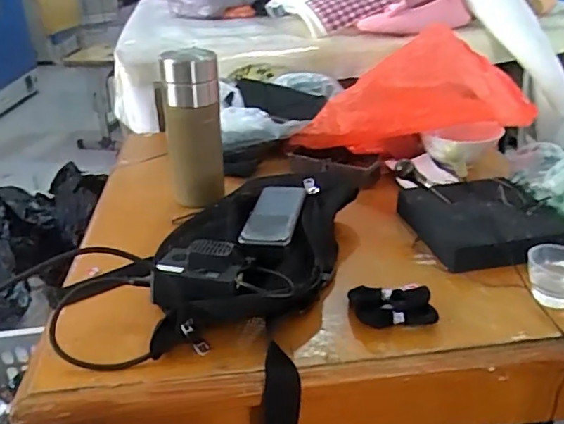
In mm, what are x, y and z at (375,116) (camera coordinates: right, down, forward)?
(132, -134, 736)

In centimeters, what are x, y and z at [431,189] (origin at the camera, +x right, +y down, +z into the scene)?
(18.1, -2.8, 63.2)

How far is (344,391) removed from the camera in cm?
43.9

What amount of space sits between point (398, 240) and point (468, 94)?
0.815 feet

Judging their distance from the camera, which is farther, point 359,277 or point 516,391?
point 359,277

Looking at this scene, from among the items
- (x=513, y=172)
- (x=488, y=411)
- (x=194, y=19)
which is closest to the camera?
(x=488, y=411)

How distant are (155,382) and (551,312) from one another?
14.55 inches

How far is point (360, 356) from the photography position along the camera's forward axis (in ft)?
1.467

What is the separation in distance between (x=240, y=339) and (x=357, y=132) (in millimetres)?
396

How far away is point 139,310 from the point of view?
0.493 meters

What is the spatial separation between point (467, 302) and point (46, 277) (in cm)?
125.6

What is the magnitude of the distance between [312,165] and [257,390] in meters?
0.392

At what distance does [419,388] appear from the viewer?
0.448 metres

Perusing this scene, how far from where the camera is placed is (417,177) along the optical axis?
61.5 cm

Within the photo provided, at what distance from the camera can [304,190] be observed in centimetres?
61.2

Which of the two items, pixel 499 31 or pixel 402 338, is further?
pixel 499 31

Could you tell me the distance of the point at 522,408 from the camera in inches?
19.26

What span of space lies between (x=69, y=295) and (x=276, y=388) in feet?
0.746

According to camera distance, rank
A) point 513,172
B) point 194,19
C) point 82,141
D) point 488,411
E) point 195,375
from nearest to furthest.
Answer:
point 195,375
point 488,411
point 513,172
point 194,19
point 82,141

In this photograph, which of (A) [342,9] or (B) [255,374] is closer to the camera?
(B) [255,374]

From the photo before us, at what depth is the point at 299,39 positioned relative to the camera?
0.948m

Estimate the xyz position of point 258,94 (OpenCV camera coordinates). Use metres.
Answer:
(-0.040, -0.200, 0.891)

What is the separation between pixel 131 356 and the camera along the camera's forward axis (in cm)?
44.2
